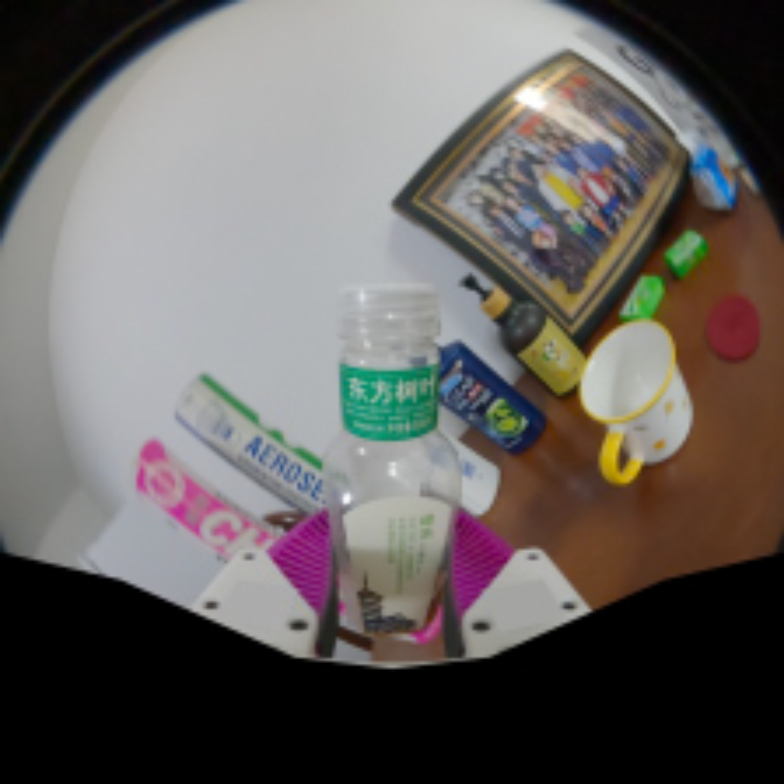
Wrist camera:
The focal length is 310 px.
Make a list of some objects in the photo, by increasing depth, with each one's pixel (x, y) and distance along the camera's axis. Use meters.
1. pink box: [162, 481], 0.210 m
2. white yellow mug: [631, 383], 0.222 m
3. dark blue bottle: [470, 386], 0.345 m

